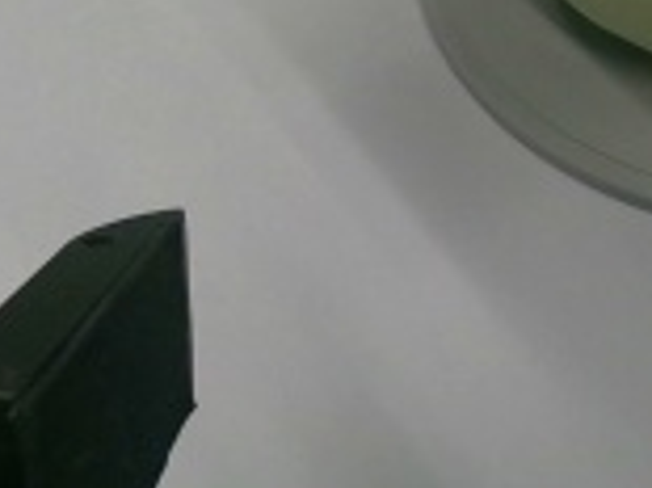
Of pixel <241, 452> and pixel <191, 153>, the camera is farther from pixel <191, 153>.
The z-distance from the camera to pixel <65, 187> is 0.202 m.
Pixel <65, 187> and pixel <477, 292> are 0.091 m apart.
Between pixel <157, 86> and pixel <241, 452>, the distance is 0.087 m.
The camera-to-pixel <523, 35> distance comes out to 0.201 m.
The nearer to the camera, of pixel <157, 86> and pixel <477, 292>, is pixel <477, 292>.
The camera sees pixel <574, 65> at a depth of 0.196 m.
